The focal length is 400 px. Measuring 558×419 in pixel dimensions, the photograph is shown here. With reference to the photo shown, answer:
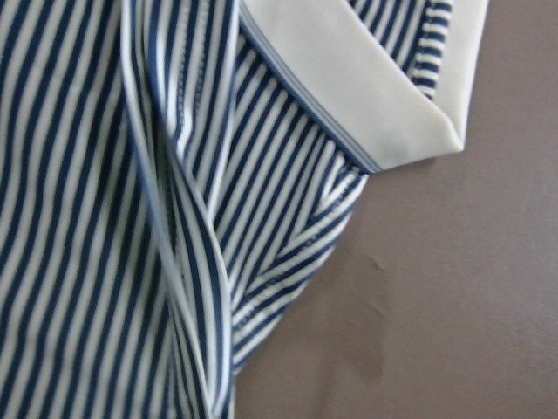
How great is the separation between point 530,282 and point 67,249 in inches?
7.91

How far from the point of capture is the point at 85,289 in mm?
140

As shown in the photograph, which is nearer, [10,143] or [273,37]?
[10,143]

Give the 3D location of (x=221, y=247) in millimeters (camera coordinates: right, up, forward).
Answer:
(-22, -15, 152)

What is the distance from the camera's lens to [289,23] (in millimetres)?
157

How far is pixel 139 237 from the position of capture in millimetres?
146

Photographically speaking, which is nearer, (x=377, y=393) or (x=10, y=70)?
(x=10, y=70)

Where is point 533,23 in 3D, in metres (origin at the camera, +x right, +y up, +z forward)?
(0.122, 0.089, 0.193)

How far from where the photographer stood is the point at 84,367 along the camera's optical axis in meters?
0.140

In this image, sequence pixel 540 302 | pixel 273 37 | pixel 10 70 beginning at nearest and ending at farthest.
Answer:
pixel 10 70
pixel 273 37
pixel 540 302

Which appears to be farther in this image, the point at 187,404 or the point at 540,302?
the point at 540,302

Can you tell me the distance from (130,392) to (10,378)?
0.039 m

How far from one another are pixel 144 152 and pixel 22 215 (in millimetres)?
46

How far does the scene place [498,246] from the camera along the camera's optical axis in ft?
0.616

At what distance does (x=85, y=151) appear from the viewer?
141mm

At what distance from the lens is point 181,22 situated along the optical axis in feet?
0.478

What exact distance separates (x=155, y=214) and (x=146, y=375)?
0.059m

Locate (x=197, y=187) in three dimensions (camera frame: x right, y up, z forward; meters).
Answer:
(-0.030, 0.008, 0.147)

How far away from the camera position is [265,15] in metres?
0.155

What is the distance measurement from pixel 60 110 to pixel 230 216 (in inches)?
2.73

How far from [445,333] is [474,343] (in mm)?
17

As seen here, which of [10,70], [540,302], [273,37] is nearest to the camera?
[10,70]

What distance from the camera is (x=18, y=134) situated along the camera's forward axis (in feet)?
0.442
